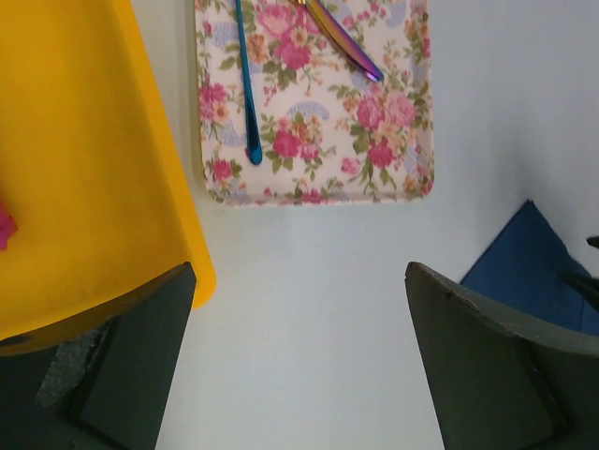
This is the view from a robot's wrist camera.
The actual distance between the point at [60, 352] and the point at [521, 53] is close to 48.1 cm.
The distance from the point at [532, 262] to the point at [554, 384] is 40.4 cm.
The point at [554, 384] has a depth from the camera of 6.2 cm.
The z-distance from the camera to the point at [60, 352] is 6.8 cm.
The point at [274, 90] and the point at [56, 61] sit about 16.8 cm from each other.
